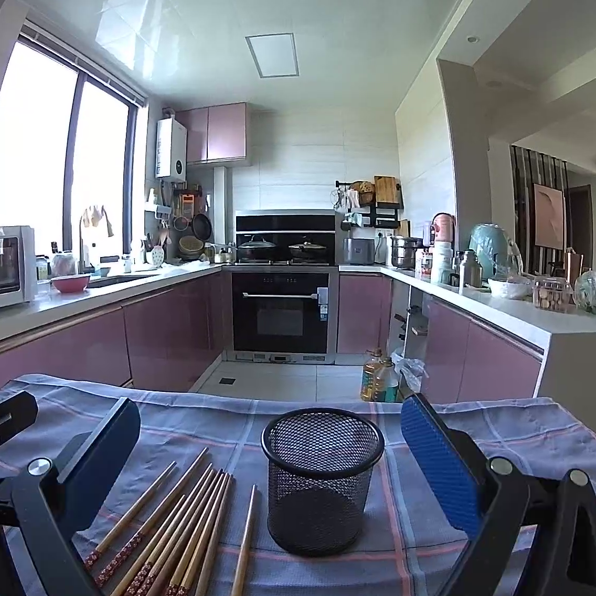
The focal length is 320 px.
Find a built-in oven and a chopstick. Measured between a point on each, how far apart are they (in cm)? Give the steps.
Built-in oven: pixel (285, 320), depth ≈ 250.9 cm
Chopstick: pixel (241, 564), depth ≈ 18.6 cm
Offset across the image ≈ 19.1 cm
Depth offset = 250.9 − 18.6 = 232.3 cm
Total distance = √(offset across the image² + depth offset²) = √(19.1² + 232.3²) = 233.1 cm
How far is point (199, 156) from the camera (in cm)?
260.7
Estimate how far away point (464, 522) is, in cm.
6.0
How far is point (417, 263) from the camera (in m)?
1.86
